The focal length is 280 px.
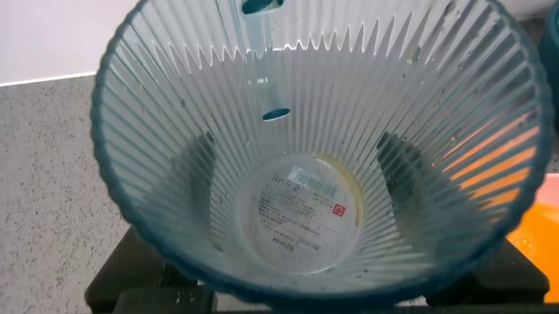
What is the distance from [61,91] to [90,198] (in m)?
0.187

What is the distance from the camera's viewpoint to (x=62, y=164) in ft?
1.157

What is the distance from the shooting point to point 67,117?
15.09 inches

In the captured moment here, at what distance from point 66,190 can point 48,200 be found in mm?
23

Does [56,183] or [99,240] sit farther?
[56,183]

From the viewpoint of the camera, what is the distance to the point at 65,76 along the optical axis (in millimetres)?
414

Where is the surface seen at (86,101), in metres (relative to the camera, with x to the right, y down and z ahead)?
(-0.262, -0.076, 0.392)

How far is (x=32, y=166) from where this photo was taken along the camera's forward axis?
1.170 feet

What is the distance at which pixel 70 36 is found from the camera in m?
0.353

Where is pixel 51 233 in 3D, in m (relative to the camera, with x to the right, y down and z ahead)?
(-0.251, 0.088, 0.316)

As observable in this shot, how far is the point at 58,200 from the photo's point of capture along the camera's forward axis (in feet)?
1.091

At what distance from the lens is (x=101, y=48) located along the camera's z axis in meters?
0.374

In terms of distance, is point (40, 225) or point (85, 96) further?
point (85, 96)

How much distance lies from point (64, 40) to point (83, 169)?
6.64 inches

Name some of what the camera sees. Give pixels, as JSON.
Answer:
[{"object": "cup", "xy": [297, 131]}]

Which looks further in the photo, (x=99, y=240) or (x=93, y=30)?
(x=93, y=30)

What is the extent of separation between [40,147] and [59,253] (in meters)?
0.152

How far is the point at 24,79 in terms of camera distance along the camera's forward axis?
1.367 ft
